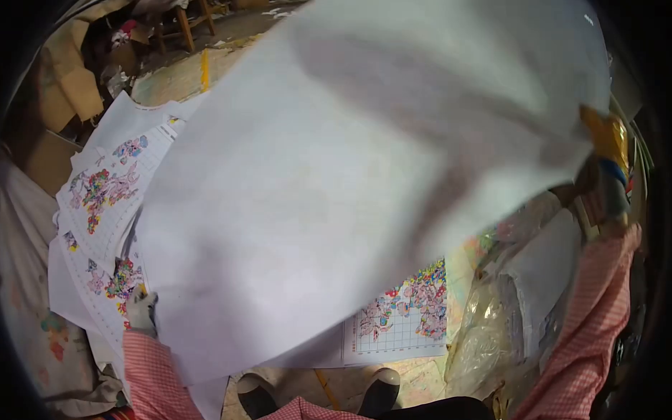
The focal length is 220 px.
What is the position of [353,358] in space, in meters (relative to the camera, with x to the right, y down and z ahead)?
(0.049, 0.377, 0.470)

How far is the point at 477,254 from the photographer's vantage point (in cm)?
63.0

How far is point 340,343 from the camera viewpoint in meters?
0.485

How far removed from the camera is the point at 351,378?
17.81 inches

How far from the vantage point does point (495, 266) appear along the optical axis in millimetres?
545

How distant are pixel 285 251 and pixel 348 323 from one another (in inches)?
10.31

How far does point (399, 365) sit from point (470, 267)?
0.378 m

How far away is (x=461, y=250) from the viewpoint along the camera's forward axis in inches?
24.22

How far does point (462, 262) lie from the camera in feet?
2.002

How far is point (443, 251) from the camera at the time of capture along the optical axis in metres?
0.451

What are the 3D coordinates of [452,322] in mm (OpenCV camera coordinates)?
(360, 338, 541)

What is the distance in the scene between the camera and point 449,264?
607mm

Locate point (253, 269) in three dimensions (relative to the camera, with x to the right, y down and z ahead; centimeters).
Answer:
(-16.7, 12.0, 41.6)

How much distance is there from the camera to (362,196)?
15.08 inches
